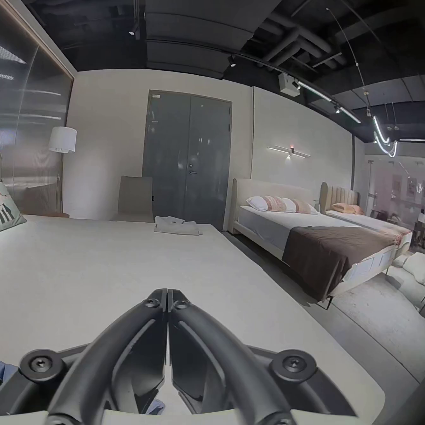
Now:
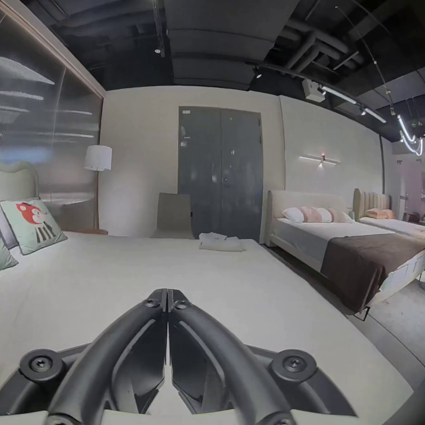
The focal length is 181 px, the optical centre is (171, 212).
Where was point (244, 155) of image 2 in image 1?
[212, 142]
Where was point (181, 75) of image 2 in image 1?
[154, 59]
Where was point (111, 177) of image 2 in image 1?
[75, 160]
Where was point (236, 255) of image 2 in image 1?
[192, 239]
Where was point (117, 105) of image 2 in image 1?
[87, 87]
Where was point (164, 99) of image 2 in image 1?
[135, 82]
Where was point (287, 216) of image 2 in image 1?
[251, 204]
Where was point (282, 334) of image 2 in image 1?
[227, 319]
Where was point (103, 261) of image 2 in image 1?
[57, 242]
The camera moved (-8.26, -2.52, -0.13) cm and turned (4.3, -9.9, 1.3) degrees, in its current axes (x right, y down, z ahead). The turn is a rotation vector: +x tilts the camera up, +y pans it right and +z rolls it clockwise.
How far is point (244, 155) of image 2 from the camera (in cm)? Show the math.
Match in image 1: (212, 142)
Lens distortion: too large to triangulate
Estimated depth: about 278.7 cm
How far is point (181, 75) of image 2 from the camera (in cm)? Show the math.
Match in image 1: (154, 59)
Lens distortion: too large to triangulate
Estimated depth: about 242.9 cm
